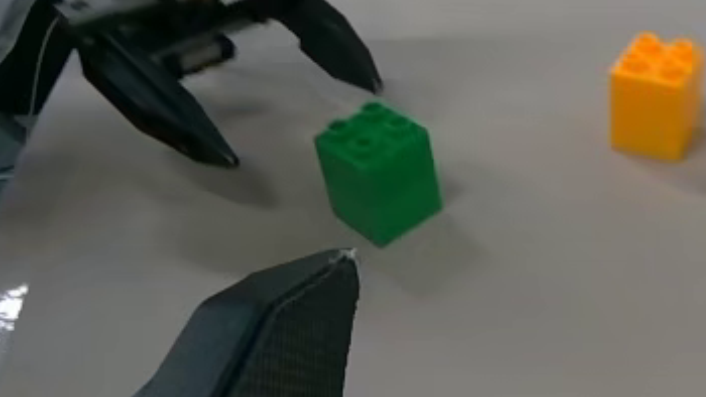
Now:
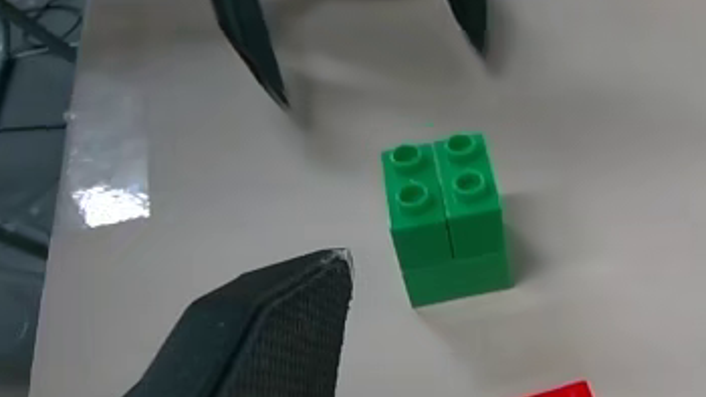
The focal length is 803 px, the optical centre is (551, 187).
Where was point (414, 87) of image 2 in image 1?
hidden
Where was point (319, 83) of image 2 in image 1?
hidden
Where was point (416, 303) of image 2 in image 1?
out of view
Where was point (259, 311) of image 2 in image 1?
on the gripper
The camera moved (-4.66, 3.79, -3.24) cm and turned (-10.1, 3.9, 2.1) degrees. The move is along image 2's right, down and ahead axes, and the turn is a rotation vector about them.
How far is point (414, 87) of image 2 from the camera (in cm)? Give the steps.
In image 1: hidden, so can't triangulate
Estimated depth ≈ 30.0 cm
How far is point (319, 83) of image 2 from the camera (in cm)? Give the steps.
In image 1: hidden, so can't triangulate
Estimated depth ≈ 30.3 cm
